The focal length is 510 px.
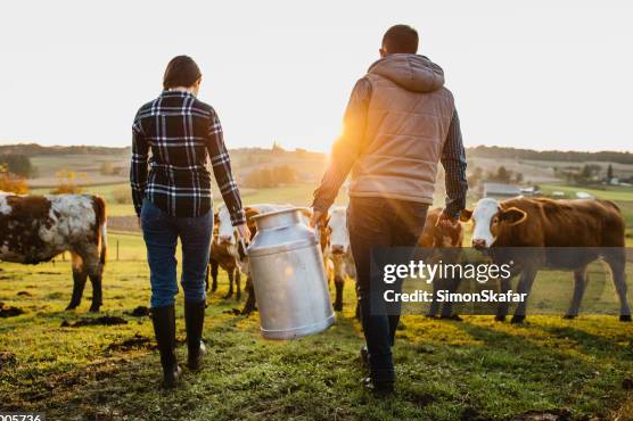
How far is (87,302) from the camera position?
35.8 feet

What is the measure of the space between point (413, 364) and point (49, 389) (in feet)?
11.4

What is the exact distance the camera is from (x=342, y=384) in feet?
14.6

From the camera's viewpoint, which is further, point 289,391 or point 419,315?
point 419,315

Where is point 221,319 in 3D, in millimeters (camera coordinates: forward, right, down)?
(8405, -1582, 1807)

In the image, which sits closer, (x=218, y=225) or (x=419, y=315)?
(x=419, y=315)

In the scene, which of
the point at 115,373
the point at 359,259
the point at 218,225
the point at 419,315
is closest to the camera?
the point at 359,259

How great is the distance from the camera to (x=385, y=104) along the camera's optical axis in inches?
157

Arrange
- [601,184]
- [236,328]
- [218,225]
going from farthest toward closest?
[601,184] → [218,225] → [236,328]

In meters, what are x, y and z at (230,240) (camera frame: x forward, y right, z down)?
(10.71, -1.83, 0.64)

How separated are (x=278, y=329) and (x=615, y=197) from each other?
32938mm

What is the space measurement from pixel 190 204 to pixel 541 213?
7365mm

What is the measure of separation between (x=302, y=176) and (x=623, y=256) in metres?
56.3

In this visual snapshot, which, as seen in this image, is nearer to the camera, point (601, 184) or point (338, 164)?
point (338, 164)

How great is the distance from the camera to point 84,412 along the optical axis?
3968mm

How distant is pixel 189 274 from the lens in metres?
4.48

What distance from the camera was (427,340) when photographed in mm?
6724

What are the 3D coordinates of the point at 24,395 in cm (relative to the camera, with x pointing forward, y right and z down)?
(437, -254, 161)

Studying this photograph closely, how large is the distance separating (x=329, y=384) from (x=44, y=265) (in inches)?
844

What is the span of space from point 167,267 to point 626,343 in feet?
21.2

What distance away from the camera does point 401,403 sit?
159 inches

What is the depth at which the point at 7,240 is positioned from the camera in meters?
9.21

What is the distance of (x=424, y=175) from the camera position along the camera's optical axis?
413 cm
